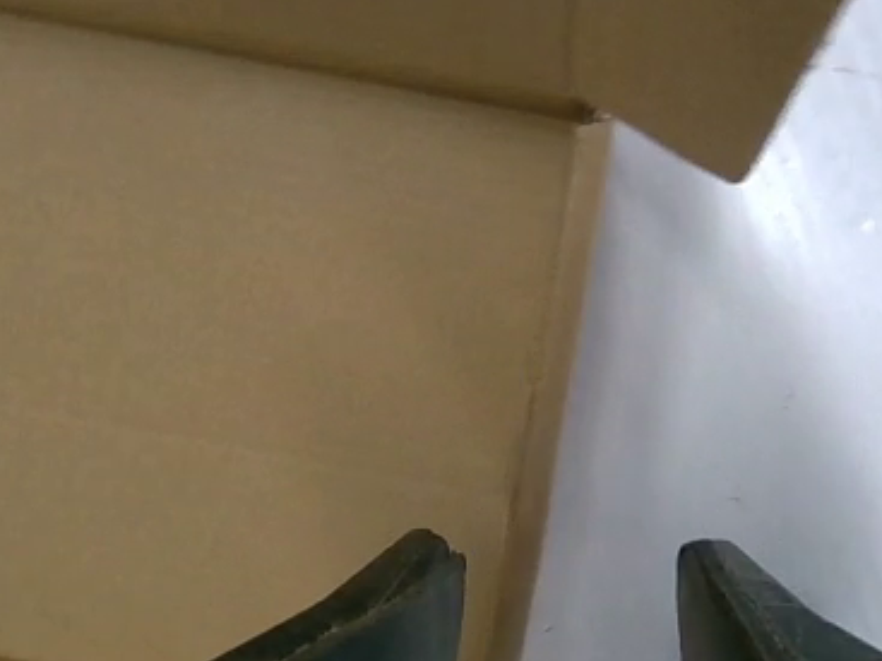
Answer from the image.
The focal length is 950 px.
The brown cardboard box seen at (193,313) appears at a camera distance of 18 cm.
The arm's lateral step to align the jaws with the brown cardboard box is 7 cm to the left.
